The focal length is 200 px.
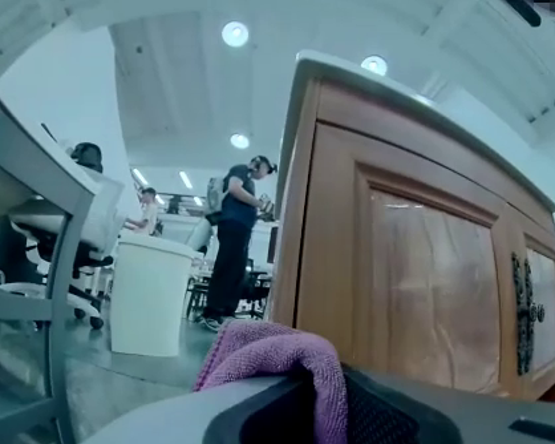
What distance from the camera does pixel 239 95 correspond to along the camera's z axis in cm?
608.6

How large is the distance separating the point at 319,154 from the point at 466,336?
0.188m

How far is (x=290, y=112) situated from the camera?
0.565 feet

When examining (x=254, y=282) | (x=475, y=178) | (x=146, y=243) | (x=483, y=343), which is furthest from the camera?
(x=254, y=282)

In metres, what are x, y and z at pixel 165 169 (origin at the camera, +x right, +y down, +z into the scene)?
(-4.417, -2.160, 7.875)

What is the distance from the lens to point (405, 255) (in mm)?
123

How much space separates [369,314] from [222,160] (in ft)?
27.721

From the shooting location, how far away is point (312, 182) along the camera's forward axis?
13.9cm

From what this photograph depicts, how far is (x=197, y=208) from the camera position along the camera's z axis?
745.0 cm

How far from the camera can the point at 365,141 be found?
0.153m

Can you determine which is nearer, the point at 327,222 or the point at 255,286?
the point at 327,222

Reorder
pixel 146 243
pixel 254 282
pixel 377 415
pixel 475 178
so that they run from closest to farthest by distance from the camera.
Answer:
pixel 377 415
pixel 475 178
pixel 146 243
pixel 254 282

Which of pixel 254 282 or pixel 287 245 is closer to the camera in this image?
pixel 287 245

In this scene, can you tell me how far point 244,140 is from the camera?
6277 millimetres

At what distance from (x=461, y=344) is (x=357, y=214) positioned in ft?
0.447

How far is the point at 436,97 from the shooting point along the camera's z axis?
347.7 cm

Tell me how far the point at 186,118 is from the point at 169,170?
2143 mm

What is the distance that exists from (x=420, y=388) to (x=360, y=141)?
0.556ft

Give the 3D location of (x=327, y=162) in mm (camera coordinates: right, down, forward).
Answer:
(35, -44, 145)

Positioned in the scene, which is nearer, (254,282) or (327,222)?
(327,222)

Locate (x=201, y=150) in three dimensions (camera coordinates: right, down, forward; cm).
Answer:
(-286.9, -269.0, 764.0)

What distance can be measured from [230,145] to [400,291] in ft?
26.553

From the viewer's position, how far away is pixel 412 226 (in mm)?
131
